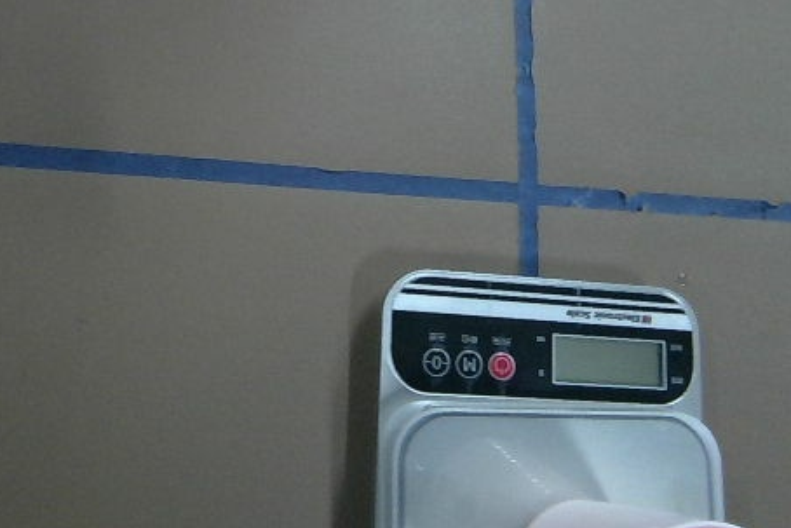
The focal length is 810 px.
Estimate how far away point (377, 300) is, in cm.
36.7
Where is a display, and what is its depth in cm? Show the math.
Location: (588, 359)
Edges: (607, 384), (609, 337)
Apparent size = sqrt((609 - 607)^2 + (384 - 337)^2) = 47 px
Real size ≈ 2.1 cm
Distance from the camera = focal length * real size / apparent size = 810 * 2.1 / 47 = 36.2 cm
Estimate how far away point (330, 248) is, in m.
0.367
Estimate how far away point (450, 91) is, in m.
0.389
